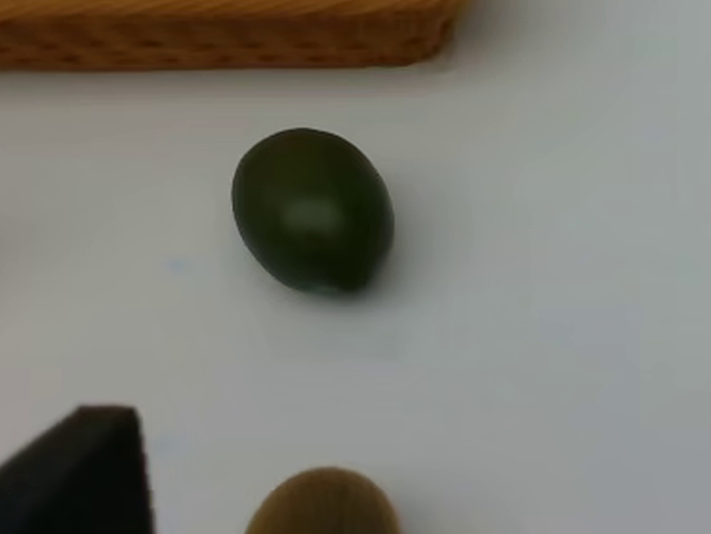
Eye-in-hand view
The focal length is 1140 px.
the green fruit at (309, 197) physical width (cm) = 6.1
